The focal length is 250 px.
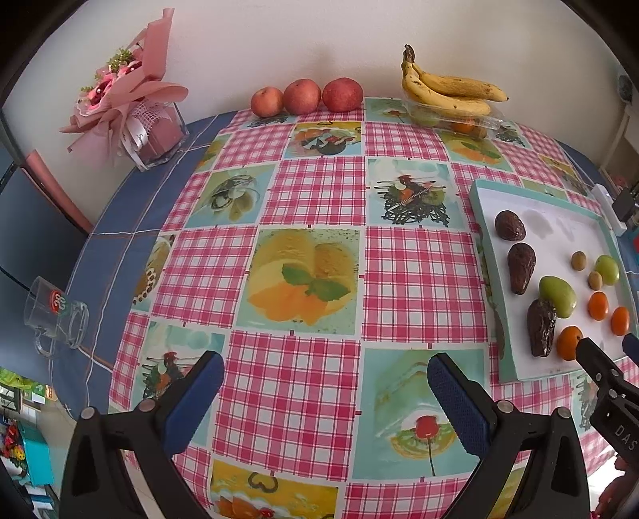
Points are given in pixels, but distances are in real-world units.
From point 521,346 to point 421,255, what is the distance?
0.139 metres

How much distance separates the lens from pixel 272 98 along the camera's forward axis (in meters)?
0.369

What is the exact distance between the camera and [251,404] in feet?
0.604

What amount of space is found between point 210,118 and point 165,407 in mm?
647

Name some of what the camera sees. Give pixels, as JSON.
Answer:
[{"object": "glass mug", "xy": [55, 319]}, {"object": "flower bouquet", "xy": [132, 100]}]

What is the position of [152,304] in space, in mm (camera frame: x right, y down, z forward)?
(-207, 28, 243)

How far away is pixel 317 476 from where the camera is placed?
14.9cm

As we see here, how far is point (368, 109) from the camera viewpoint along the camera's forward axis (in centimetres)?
38.3

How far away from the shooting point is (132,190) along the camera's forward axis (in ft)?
1.239

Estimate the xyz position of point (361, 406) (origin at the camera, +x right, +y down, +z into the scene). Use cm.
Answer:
(3.0, 9.9, 17.5)

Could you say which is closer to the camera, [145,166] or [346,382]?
[346,382]

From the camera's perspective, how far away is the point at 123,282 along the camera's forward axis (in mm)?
267

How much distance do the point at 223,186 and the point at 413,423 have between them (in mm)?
364

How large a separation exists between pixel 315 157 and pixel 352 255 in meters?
0.169

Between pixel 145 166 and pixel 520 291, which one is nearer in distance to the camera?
pixel 520 291

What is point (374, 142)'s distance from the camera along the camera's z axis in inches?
12.33

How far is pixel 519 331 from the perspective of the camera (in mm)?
177

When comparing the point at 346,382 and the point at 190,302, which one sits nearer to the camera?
the point at 346,382
